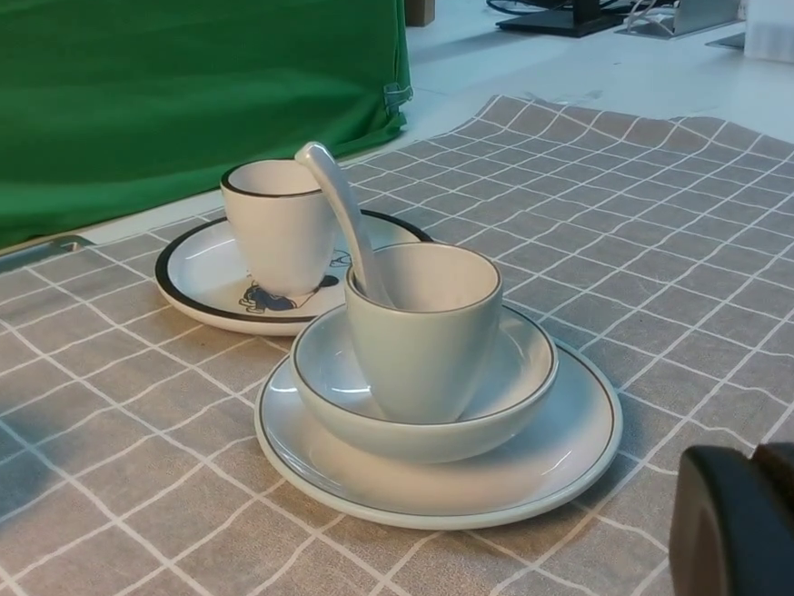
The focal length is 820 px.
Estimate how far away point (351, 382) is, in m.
0.418
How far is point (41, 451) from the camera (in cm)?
40.6
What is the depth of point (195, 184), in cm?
72.6
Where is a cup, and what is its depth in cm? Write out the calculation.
Pixel: (422, 339)
Endpoints: (351, 333), (496, 333)
Span in pixels = 496 - 351 = 145 px
Real span: about 6.6 cm
Depth = focal length * real span / span in pixels = 820 * 6.6 / 145 = 37.3 cm
